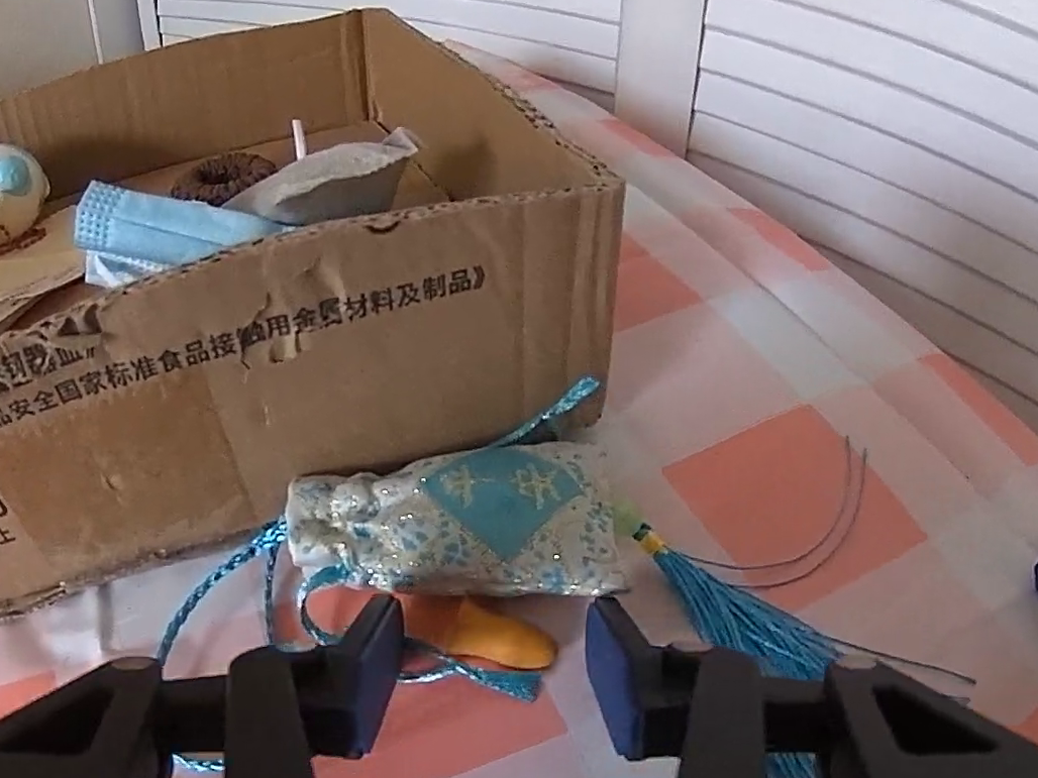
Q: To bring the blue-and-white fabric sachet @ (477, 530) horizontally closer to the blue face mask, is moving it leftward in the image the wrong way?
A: no
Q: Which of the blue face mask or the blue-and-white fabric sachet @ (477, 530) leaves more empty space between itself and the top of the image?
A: the blue-and-white fabric sachet
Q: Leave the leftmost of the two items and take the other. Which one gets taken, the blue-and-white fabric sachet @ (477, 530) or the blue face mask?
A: the blue-and-white fabric sachet
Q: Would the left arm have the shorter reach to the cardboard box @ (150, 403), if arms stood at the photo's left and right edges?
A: yes
